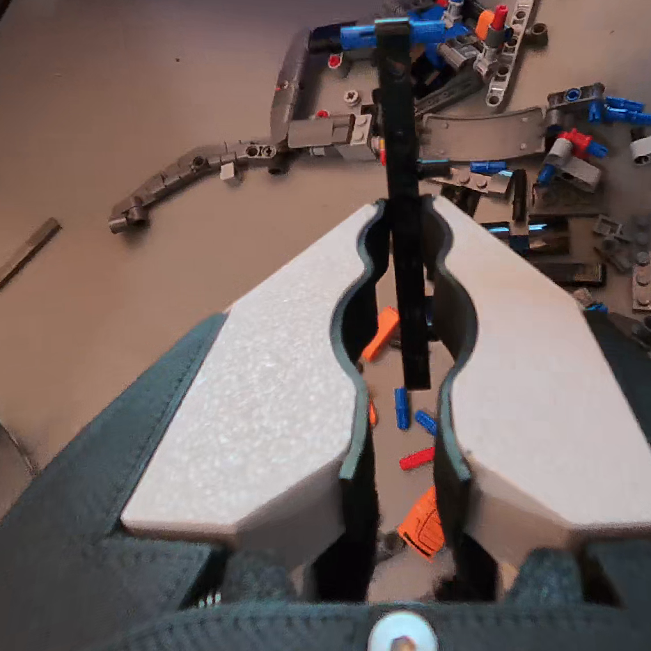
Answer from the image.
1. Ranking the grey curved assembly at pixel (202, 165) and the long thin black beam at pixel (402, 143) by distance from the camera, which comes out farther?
the grey curved assembly
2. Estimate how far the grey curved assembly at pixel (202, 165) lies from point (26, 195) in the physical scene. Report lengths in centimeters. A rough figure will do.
about 12 cm
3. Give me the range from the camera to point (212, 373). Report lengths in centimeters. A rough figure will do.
about 9 cm
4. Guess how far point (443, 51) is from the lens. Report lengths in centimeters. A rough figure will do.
about 23 cm
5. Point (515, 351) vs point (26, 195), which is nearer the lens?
point (515, 351)
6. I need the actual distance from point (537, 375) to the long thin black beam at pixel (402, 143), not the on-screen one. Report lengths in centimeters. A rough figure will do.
about 6 cm
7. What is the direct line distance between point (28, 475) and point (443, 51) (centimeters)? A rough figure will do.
about 26 cm
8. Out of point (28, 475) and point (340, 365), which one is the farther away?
point (28, 475)
